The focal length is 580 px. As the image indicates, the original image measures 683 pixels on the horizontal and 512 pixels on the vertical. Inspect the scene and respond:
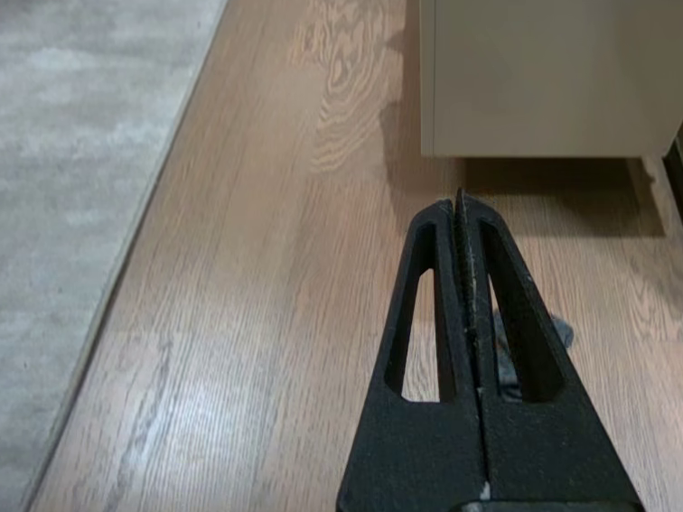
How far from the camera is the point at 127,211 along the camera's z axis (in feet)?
3.361

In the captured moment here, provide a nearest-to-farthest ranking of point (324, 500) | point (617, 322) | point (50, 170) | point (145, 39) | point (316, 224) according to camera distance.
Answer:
1. point (324, 500)
2. point (617, 322)
3. point (316, 224)
4. point (50, 170)
5. point (145, 39)

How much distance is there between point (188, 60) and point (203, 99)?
138 millimetres

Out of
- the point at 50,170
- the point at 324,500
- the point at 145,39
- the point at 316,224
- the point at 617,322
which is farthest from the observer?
the point at 145,39

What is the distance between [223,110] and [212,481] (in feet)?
2.322

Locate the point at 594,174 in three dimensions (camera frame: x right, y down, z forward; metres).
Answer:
(0.447, -0.146, 0.982)

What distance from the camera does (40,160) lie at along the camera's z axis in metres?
1.122

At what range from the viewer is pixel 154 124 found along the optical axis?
1152 millimetres

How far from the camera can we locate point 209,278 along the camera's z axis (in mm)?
934

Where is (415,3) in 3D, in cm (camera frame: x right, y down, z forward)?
(17.2, -60.2, 134.2)

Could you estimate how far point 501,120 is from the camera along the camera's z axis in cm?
82.1

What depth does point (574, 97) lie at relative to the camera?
0.779 metres

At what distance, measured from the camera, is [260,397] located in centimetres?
81.0

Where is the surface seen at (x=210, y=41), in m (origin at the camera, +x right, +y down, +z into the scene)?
(-0.288, -0.476, 1.302)

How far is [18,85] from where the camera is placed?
49.74 inches

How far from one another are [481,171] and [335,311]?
37.2 cm

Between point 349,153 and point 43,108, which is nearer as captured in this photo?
point 349,153

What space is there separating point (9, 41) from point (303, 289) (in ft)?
3.194

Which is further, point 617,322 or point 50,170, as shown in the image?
point 50,170

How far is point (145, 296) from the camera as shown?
92.7cm

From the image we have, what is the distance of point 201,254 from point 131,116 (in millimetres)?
384

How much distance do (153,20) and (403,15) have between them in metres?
0.577

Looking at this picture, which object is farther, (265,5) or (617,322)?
(265,5)
